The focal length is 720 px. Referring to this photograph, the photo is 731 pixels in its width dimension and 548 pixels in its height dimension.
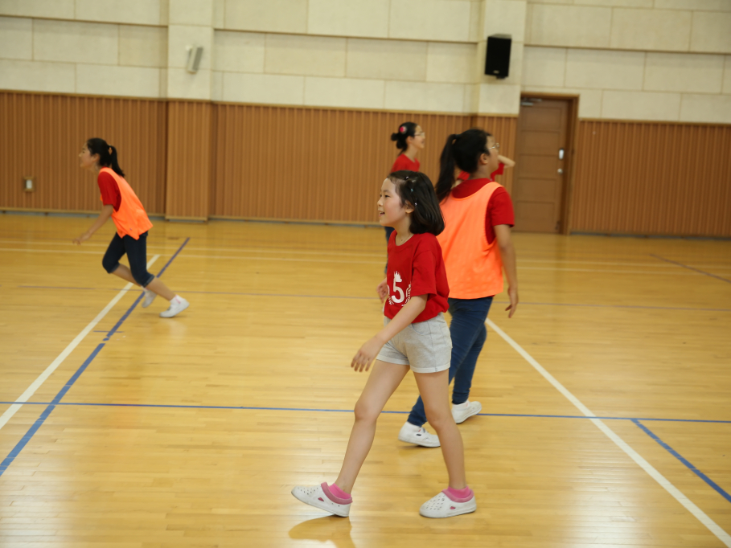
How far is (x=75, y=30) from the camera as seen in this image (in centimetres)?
1165

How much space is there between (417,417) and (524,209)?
33.8ft

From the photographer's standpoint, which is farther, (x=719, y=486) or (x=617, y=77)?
(x=617, y=77)

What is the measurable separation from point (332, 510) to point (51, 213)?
1114cm

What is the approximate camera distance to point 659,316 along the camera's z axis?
21.0 ft

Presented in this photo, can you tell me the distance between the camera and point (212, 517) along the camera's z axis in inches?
100

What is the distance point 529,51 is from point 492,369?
30.0 ft

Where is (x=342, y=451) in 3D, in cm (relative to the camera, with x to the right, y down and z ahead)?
(-10, 78, 319)

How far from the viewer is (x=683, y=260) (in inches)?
405

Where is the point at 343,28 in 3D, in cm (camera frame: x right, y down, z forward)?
(-36, -408, 1200)

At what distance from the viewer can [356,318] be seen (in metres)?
5.85

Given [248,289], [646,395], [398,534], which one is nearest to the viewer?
[398,534]

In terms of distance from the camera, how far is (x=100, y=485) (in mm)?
2729

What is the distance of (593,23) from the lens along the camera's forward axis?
40.3 ft

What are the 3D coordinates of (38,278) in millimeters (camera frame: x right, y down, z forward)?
(-3104, 42, 6839)

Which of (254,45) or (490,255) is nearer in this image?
(490,255)

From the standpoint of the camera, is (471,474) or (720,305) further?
(720,305)

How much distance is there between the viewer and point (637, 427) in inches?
143

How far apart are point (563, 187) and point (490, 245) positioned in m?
10.3

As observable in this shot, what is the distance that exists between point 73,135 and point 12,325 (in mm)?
7867

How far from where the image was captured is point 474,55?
1230cm

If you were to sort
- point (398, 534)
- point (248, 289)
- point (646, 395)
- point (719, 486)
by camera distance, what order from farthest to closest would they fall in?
point (248, 289), point (646, 395), point (719, 486), point (398, 534)

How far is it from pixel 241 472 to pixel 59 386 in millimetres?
1459
